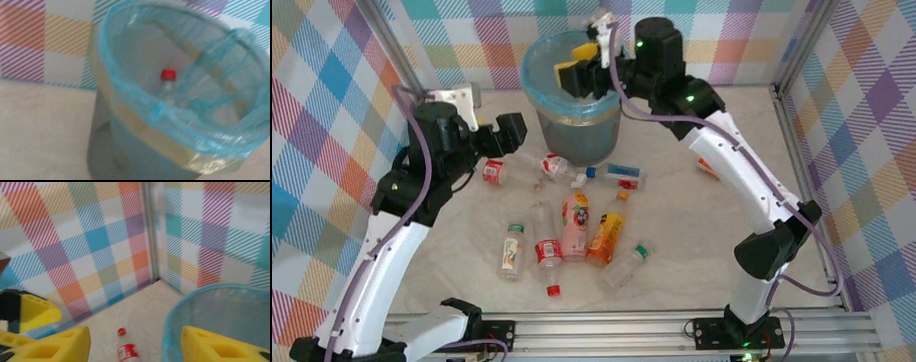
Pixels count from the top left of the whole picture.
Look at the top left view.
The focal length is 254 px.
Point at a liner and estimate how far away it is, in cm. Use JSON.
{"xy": [210, 137], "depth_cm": 25.0}
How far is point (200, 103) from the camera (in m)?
0.471
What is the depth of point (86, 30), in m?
0.523
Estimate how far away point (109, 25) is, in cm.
31.4
